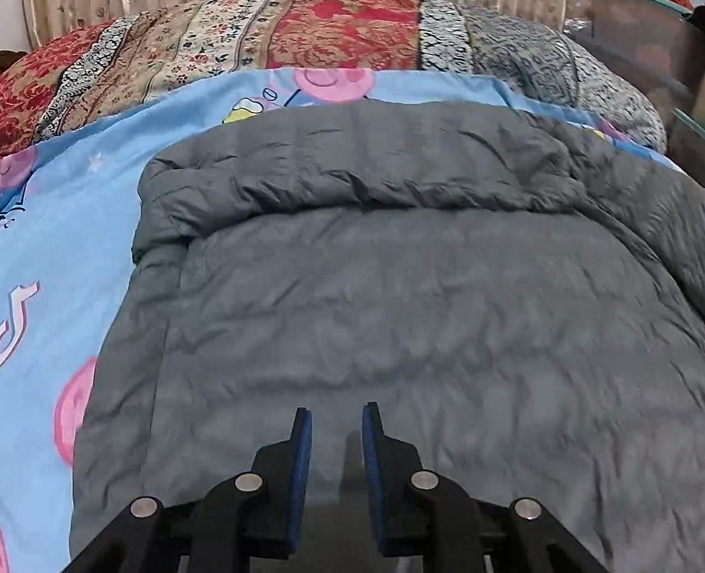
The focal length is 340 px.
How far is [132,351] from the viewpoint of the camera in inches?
6.26

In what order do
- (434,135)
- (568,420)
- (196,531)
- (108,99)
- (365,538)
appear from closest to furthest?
(196,531), (365,538), (568,420), (434,135), (108,99)

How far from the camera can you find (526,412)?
14.8 centimetres

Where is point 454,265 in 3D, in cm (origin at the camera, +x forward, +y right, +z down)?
(21.5, 6.5, -1.5)

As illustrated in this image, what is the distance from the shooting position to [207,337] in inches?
6.90

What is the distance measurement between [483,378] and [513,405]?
2.2 cm

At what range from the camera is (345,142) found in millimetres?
264

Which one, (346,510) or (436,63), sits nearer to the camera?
(346,510)

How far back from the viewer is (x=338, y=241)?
0.22 meters

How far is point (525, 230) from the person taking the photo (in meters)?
0.24

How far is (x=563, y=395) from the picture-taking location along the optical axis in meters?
0.15

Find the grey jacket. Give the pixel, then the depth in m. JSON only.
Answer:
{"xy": [416, 316], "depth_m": 0.187}

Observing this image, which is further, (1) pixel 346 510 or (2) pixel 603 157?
(2) pixel 603 157

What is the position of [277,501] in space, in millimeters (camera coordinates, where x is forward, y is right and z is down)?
(68, -18, 50)

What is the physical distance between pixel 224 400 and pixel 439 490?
4.58 inches

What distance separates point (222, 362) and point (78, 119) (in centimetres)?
57.9

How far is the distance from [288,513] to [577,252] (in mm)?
271

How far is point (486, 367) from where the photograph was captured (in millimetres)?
166
